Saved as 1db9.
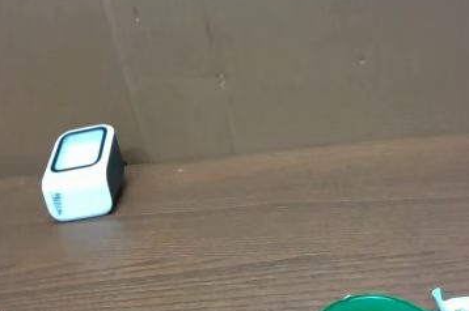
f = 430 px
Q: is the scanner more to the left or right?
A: left
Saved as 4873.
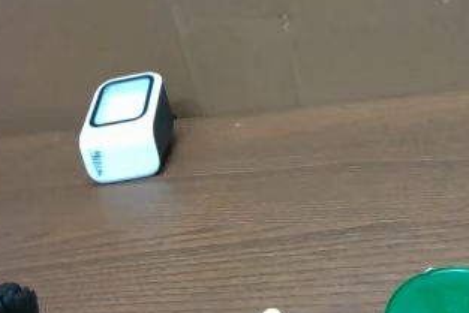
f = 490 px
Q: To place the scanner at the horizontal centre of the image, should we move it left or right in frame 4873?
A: right
